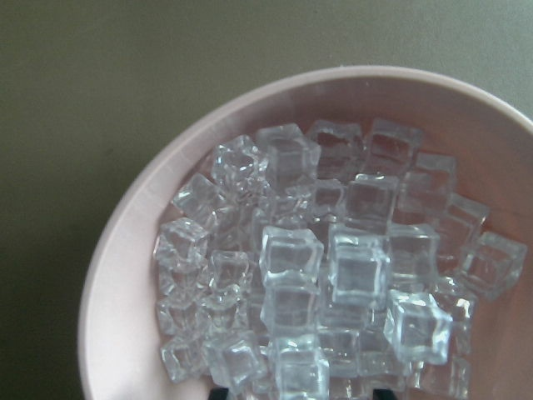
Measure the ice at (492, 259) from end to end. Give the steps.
Actual size ≈ 3.0 cm
Opposite edges: (479, 294), (502, 236)
Size in the image = √((502 − 479)² + (294 − 236)²) = 62 px
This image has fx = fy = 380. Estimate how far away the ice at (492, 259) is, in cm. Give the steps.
Distance from the camera = focal length × actual size / size in the image = 380 × 3.0 / 62 = 18.4 cm
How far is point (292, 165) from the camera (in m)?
0.17
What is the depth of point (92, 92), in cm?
21.2
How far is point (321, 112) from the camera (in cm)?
17.0
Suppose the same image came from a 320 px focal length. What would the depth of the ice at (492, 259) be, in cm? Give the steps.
Distance from the camera = focal length × actual size / size in the image = 320 × 3.0 / 62 = 15.5 cm
